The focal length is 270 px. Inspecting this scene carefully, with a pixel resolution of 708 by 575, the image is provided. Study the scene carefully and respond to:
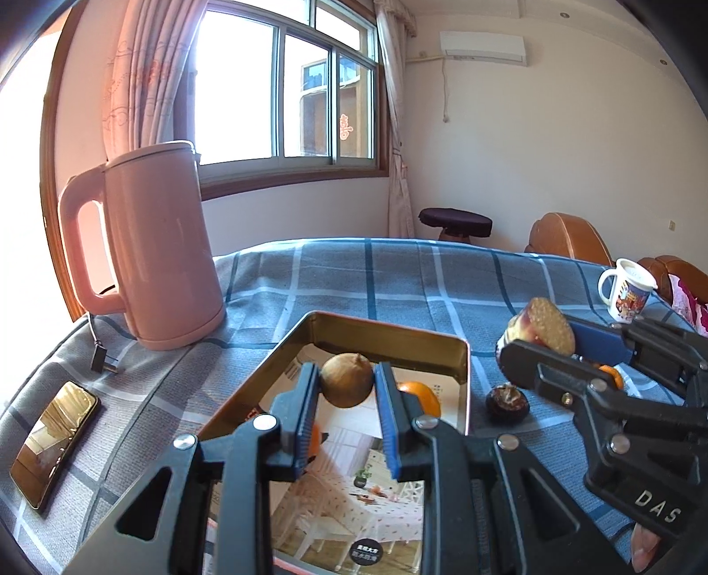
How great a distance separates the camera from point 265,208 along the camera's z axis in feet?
4.03

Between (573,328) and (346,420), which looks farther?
(346,420)

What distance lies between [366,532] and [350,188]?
1.94 metres

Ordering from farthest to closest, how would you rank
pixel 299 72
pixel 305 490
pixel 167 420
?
1. pixel 299 72
2. pixel 167 420
3. pixel 305 490

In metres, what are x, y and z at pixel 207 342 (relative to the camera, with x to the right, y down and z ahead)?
(-0.156, 0.045, 0.275)

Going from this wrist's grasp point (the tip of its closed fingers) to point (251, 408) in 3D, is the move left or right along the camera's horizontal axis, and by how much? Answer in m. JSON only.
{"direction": "left", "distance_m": 0.072}

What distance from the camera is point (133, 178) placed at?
18.5 cm

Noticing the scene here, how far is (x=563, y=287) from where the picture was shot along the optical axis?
0.36m

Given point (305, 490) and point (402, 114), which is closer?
point (305, 490)

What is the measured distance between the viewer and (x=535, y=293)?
1.186ft

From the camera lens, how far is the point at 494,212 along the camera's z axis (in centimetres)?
210.4

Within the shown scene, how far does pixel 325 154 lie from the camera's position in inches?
64.71

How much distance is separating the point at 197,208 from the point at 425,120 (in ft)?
8.38

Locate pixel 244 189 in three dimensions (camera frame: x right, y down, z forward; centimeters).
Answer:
(-46.1, -51.3, 108.9)

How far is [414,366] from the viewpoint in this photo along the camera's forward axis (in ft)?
0.81

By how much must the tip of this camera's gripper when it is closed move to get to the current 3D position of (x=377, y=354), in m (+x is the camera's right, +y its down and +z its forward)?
(0.030, 0.016, 0.129)

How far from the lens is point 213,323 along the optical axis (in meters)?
0.30

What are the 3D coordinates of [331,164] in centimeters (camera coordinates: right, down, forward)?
(-10.0, -95.8, 169.8)

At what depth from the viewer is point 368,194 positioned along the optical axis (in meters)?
2.02

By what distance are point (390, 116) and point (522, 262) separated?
2.15 m

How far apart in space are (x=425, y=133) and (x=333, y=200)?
51.17 inches

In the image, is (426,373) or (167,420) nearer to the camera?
(167,420)

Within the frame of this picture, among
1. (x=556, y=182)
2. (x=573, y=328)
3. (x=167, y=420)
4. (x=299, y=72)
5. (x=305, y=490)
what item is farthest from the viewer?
(x=556, y=182)

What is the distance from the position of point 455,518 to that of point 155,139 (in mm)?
1009

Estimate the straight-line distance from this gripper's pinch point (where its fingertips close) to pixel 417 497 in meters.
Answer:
0.10

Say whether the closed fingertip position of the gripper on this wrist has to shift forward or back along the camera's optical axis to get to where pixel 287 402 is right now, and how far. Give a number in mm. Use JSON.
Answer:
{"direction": "back", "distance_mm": 39}

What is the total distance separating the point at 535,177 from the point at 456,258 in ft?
7.43
